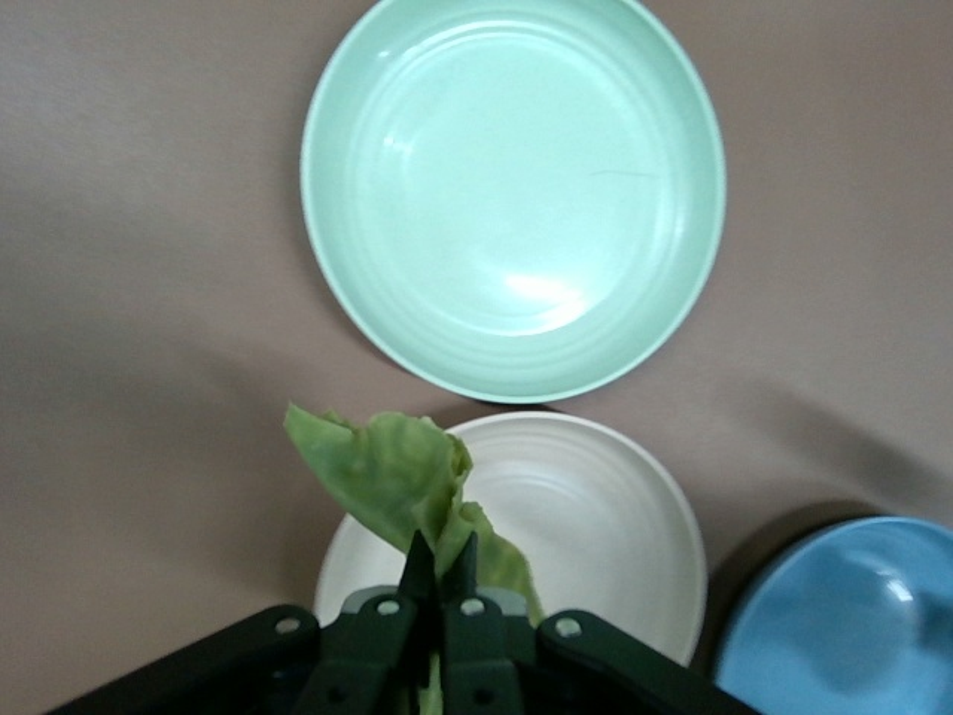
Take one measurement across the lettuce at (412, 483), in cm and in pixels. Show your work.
Real span ≈ 7.3 cm
Endpoints: (310, 413), (528, 563)
Span in pixels = sqrt((528 - 310)^2 + (563 - 413)^2) = 265 px
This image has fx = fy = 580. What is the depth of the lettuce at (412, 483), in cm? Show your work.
Depth = focal length * real span / span in pixels = 580 * 7.3 / 265 = 16.0 cm
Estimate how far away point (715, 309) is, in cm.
31.3
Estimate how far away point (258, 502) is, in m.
0.277
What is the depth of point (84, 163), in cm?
24.9
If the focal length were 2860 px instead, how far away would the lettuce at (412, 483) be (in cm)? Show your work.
Depth = focal length * real span / span in pixels = 2860 * 7.3 / 265 = 78.8 cm
